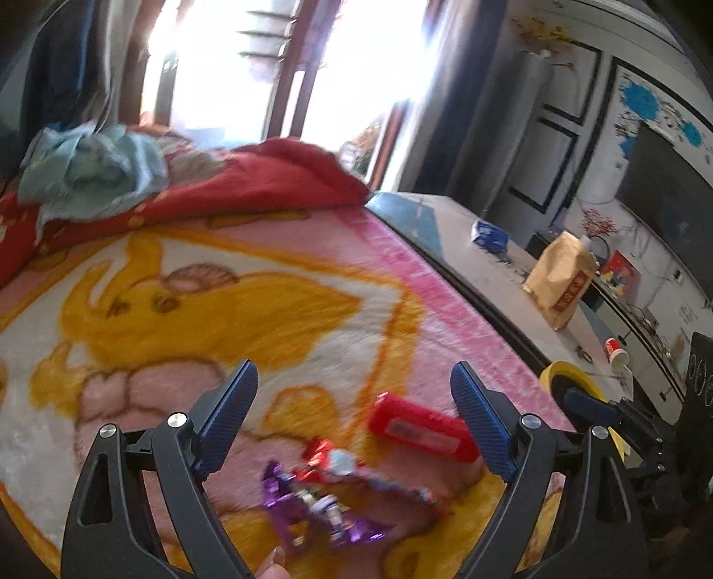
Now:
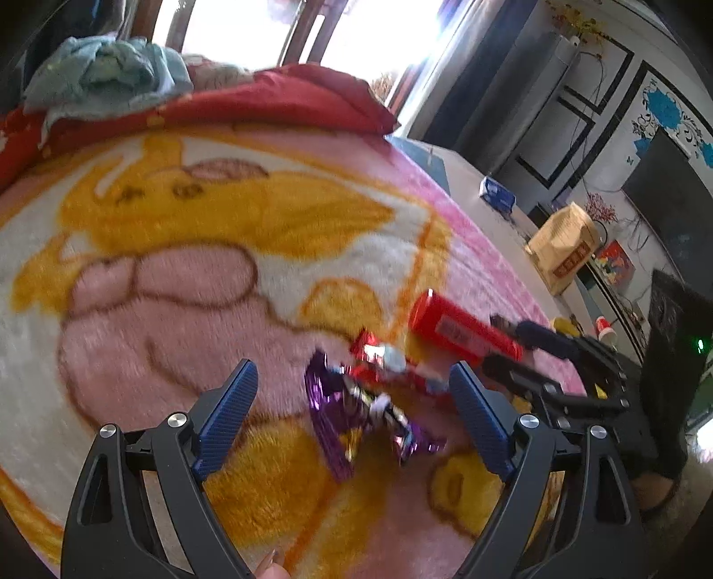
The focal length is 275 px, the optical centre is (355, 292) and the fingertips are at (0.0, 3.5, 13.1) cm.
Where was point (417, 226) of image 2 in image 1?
[386, 311]
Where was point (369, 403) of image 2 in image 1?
[311, 504]
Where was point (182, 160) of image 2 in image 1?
[161, 268]
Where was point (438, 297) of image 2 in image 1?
[390, 400]
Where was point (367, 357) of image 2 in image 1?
[317, 463]
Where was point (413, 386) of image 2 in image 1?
[362, 485]
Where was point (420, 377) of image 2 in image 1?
[367, 477]
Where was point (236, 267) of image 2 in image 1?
[209, 382]
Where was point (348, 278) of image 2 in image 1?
[308, 385]
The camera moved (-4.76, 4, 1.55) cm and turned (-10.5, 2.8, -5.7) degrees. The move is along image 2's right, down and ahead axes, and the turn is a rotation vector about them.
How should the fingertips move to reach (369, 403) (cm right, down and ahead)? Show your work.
Same point in image 1: (311, 504)
Lens distortion: too large to triangulate
Depth ≈ 12.2 cm
Right of the camera ≈ 0.7 cm
Down from the camera ≈ 5.2 cm
Offset = (right, down, depth) − fingertips = (0.7, 5.2, 12.2) − (0.0, 3.5, 13.1) = (0.7, 1.7, -0.9) cm
Between the fingers? maybe
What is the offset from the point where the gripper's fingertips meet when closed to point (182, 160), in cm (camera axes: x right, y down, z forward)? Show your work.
Same point in image 1: (161, 268)
Lens distortion: large, but it has little effect on this depth
Without the rotation = (161, 268) rotated by (10.5, -2.8, 5.7) degrees = (138, 192)
Shift in x = 138 − 182 = -44 px
Pixels from centre = 138 − 355 = -217 px
Depth = (focal length × move right − pixels from centre × move ahead) ÷ shift = (275 × (-4.76) − (-217) × 1.55) ÷ (-44) = (-1309 − (-336.35)) ÷ (-44) = -972.65 ÷ (-44) = 22.1 cm
Right of the camera ≈ -18.1 cm
Down from the camera ≈ -13.9 cm
Offset = (right, down, depth) − fingertips = (-18.1, -13.9, 22.1) − (0.0, 3.5, 13.1) = (-18.1, -17.4, 9.0) cm
Between the fingers? no
